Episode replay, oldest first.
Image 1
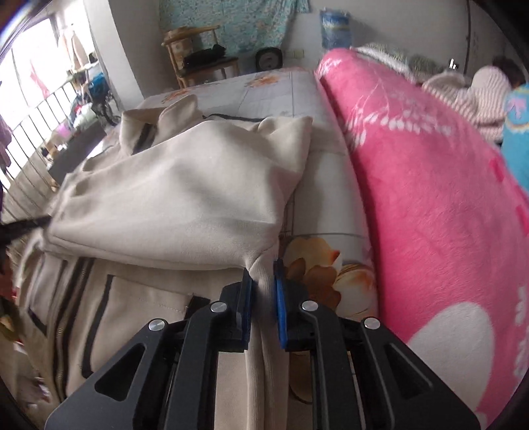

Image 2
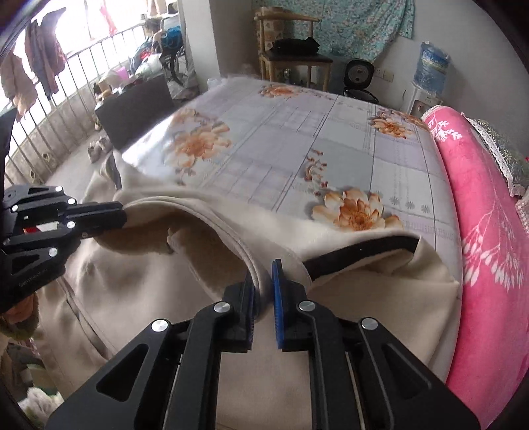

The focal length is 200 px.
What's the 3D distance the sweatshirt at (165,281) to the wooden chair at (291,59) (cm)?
Roughly 126.4 centimetres in a straight line.
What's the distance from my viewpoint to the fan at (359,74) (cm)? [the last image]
Estimated at 111.9 centimetres.
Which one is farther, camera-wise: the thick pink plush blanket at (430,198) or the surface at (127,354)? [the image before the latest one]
The thick pink plush blanket at (430,198) is the farther one.
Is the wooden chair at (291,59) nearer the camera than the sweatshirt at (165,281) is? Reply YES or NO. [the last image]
NO.
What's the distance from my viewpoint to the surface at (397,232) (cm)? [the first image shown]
That's 13.4 centimetres.
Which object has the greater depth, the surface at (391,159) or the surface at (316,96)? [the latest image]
The surface at (316,96) is further away.
